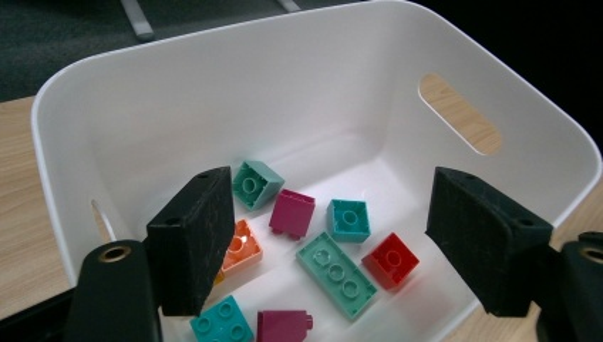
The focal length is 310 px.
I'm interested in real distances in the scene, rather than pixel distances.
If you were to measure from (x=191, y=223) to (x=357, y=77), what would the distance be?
24.2 cm

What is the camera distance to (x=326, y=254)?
0.806ft

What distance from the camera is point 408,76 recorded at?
0.269 m

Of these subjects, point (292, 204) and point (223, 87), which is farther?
point (292, 204)

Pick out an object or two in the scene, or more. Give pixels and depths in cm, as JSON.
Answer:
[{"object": "white bin", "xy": [299, 91], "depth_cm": 25.5}]

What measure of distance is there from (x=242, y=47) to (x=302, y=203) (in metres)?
0.124

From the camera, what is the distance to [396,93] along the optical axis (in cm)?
28.8

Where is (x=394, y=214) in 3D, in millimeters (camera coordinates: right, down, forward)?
(89, 41, 295)

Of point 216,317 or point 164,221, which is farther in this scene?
point 216,317

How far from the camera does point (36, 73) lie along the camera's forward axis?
1.136 meters

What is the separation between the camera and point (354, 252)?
26.5 centimetres

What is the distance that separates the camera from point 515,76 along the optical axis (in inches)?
7.95

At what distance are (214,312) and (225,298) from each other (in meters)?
0.011

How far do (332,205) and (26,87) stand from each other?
1.352 meters

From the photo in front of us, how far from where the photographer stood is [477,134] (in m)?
0.387

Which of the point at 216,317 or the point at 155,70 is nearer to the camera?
the point at 155,70

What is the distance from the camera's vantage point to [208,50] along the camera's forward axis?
0.588 ft

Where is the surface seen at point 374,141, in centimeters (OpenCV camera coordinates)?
(7.7, -3.2, 32.8)
